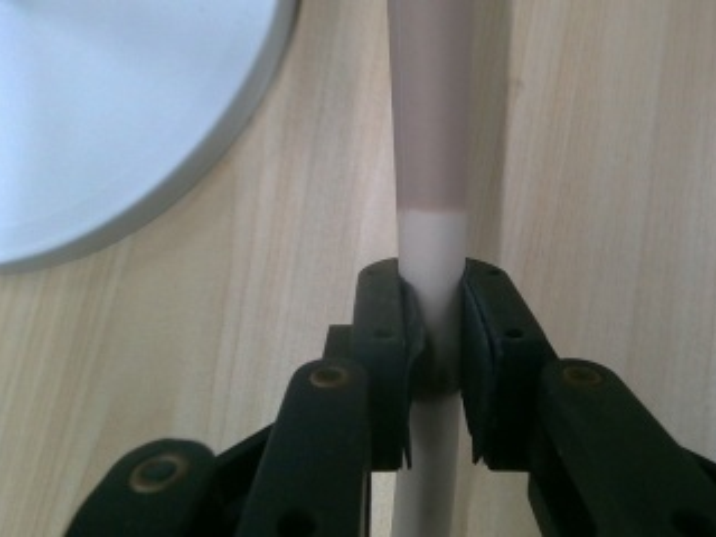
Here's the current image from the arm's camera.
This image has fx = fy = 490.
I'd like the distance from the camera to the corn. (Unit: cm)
corn not visible
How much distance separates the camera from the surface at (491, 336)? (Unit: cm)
approximately 7.6 cm
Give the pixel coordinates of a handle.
(430, 101)
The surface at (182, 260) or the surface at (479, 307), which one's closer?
the surface at (479, 307)
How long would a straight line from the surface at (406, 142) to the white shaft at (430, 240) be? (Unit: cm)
approximately 1.8 cm
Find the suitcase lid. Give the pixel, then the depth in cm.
can't see any suitcase lid
